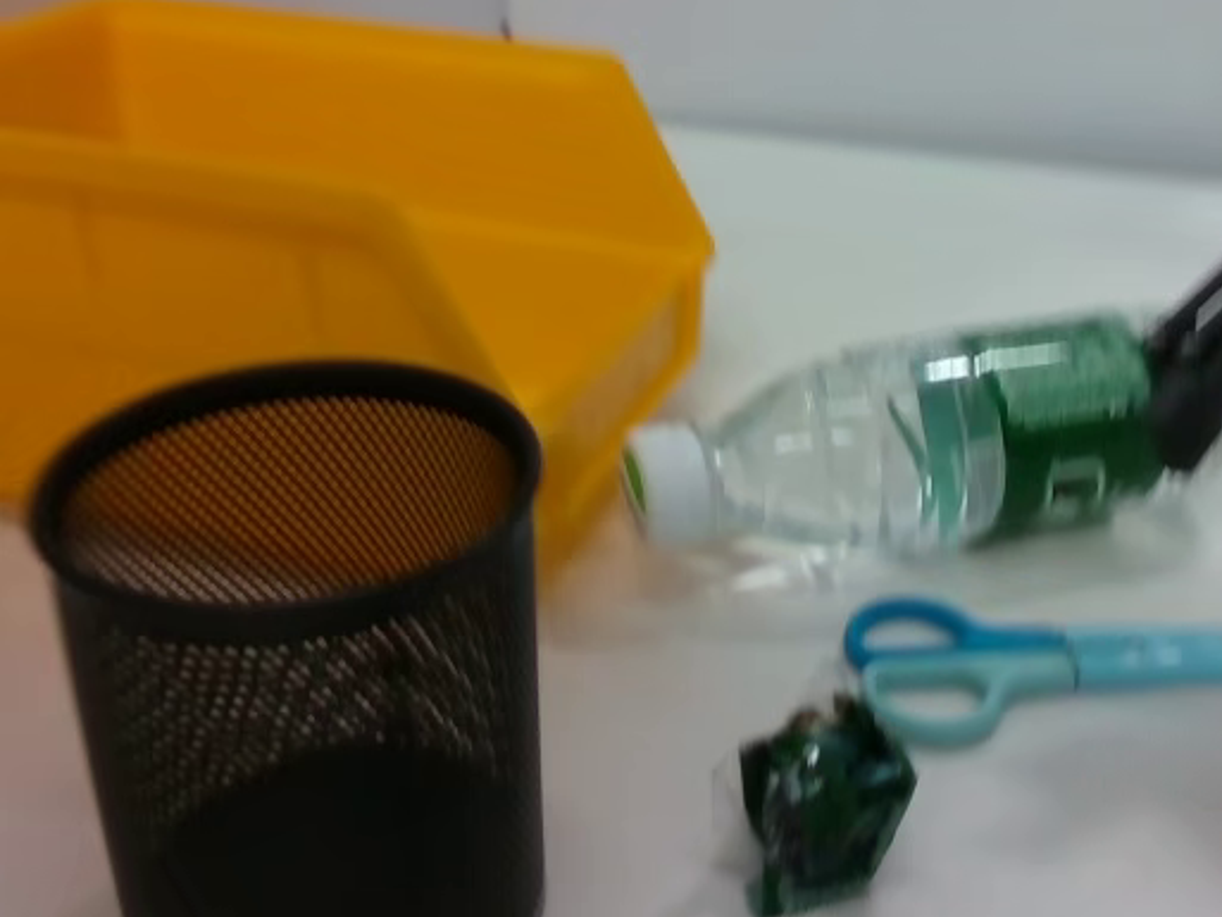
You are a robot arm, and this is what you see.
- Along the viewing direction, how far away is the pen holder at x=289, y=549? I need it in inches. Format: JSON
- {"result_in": 11.7}
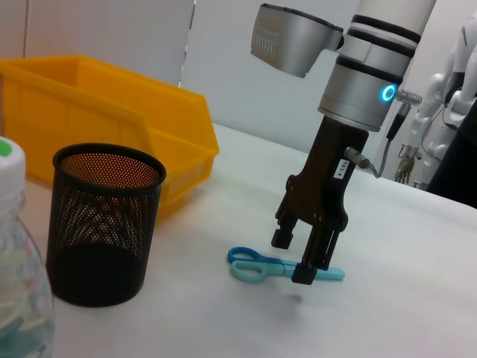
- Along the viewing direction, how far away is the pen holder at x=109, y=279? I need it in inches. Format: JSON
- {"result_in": 13.6}
